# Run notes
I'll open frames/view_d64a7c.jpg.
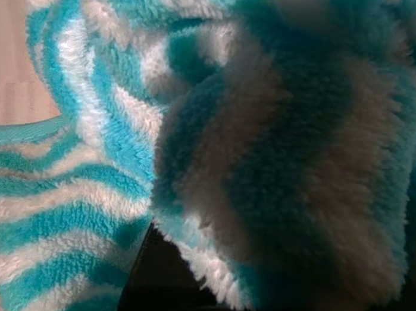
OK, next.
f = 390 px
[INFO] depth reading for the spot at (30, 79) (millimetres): 148
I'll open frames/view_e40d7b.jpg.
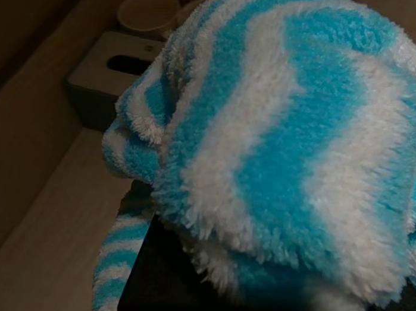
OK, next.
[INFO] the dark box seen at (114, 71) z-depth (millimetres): 478
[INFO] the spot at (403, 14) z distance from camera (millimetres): 456
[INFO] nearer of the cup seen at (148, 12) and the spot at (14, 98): spot at (14, 98)
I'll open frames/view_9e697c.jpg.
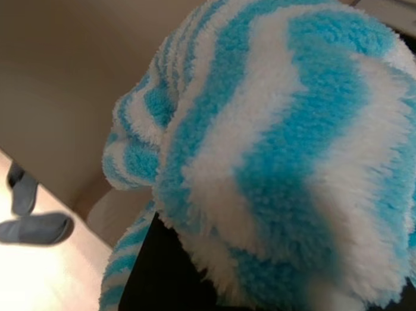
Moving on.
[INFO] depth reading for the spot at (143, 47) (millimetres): 262
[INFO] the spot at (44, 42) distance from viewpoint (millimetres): 207
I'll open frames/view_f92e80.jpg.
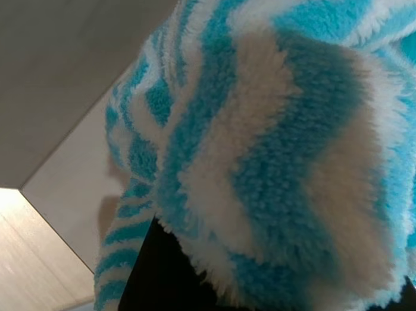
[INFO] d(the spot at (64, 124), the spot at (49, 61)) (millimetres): 57
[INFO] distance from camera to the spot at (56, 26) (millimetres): 192
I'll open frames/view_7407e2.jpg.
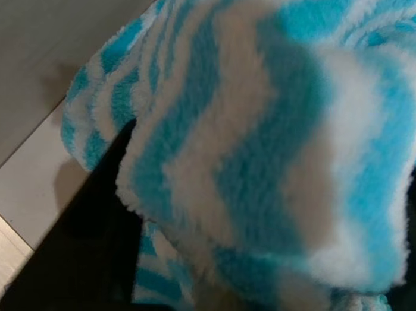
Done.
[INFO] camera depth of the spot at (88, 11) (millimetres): 180
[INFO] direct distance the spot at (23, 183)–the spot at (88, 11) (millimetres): 103
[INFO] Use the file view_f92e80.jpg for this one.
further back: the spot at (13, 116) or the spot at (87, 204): spot at (87, 204)
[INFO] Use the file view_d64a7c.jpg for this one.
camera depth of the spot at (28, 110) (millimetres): 149
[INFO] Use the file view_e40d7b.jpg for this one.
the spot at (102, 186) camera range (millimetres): 489
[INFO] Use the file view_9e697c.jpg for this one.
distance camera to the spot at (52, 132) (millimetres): 247
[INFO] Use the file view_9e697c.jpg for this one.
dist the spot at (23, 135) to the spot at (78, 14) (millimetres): 79
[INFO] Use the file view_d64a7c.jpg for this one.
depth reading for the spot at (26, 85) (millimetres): 148
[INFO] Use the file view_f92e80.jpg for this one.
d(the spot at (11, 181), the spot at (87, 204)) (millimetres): 52
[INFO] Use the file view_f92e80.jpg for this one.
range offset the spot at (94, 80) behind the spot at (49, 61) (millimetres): 40
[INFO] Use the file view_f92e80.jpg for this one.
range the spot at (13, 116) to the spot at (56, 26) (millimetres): 57
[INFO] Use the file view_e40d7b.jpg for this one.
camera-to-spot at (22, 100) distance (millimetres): 423
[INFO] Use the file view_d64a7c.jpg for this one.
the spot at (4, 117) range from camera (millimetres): 153
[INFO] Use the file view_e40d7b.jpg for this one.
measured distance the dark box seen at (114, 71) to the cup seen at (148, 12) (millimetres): 120
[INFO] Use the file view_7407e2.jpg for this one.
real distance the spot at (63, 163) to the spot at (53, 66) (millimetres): 55
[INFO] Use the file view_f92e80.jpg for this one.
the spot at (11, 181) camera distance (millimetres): 253
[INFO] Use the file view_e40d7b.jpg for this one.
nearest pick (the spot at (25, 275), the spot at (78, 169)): spot at (25, 275)
